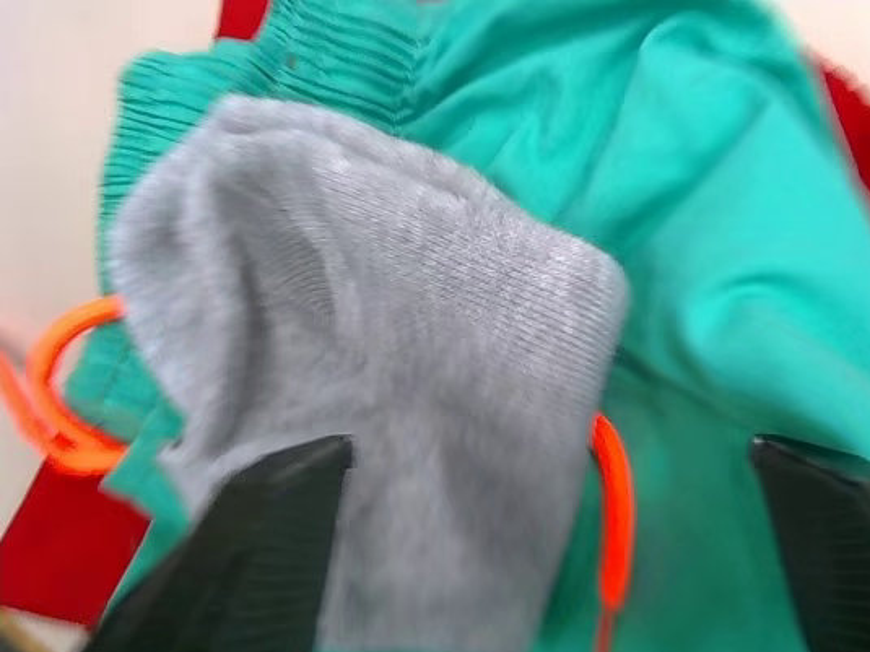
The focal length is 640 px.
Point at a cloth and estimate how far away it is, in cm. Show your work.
Position in the image: (322, 280)
Opposite edges: (125, 309), (584, 470)
Size in pixels = √((584 - 125)² + (470 - 309)²) = 486 px
Real size ≈ 8.4 cm
Depth = focal length · real size / size in pixels = 640 · 8.4 / 486 = 11.1 cm
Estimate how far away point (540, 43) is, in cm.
12.9
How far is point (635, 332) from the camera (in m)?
0.110
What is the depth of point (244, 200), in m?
0.105
